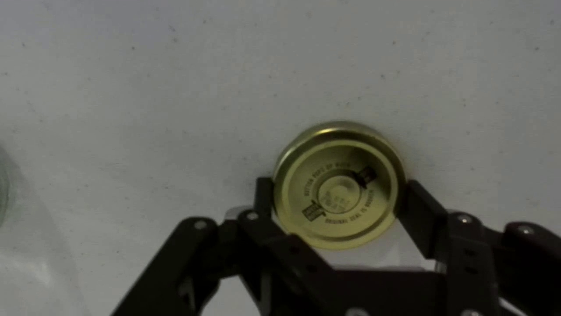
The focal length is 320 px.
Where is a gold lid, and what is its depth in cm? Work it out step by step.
Pixel: (339, 174)
Edge pixels: (319, 247), (356, 123)
Span in the image = √((356 - 319)² + (247 - 123)²) = 129 px
Real span ≈ 6.3 cm
Distance from the camera = focal length × real span / span in the image = 320 × 6.3 / 129 = 15.6 cm
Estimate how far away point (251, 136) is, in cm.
14.9
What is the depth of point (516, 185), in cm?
15.7
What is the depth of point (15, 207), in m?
0.168
